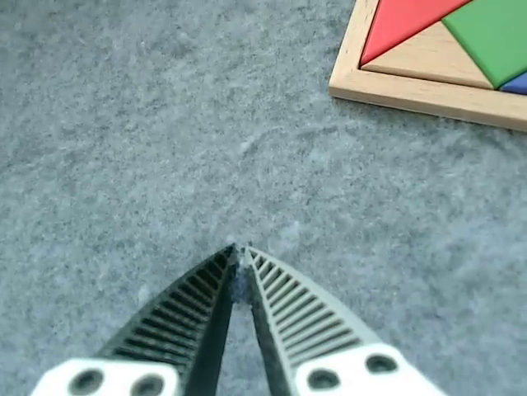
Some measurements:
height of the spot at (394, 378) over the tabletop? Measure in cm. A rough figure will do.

7 centimeters

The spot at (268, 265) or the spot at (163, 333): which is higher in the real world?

the spot at (163, 333)

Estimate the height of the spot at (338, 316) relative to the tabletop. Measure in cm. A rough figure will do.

5 centimeters

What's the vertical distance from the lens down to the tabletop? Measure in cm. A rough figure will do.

15 centimeters

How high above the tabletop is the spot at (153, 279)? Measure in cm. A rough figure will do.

0 centimeters

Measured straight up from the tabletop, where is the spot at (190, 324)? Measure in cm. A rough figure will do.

6 centimeters

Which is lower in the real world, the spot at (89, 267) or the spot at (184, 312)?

the spot at (89, 267)

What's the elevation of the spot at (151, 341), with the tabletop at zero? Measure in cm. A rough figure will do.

7 centimeters

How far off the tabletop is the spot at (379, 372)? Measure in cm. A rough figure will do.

7 centimeters

